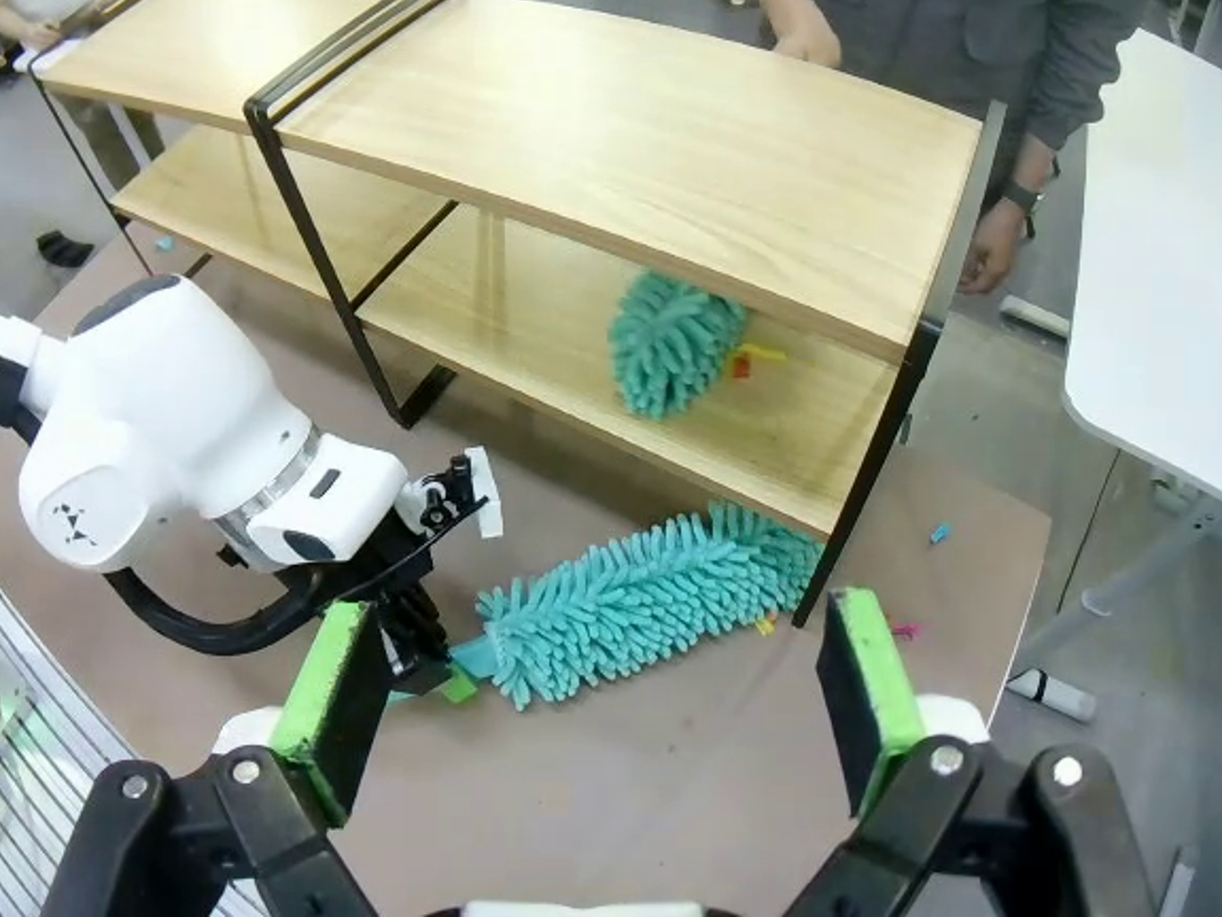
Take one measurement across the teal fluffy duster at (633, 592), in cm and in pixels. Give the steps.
True size ≈ 8.6 cm
Opposite edges: (613, 542), (660, 658)
Size in the image = √((660 - 613)² + (658 - 542)²) = 125 px
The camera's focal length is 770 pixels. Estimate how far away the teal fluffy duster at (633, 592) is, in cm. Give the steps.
Depth = focal length · true size / size in the image = 770 · 8.6 / 125 = 53.0 cm
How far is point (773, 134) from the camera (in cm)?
36.2
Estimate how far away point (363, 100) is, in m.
0.417
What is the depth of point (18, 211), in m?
2.069
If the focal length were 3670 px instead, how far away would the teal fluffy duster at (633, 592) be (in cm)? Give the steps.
Depth = focal length · true size / size in the image = 3670 · 8.6 / 125 = 252.5 cm
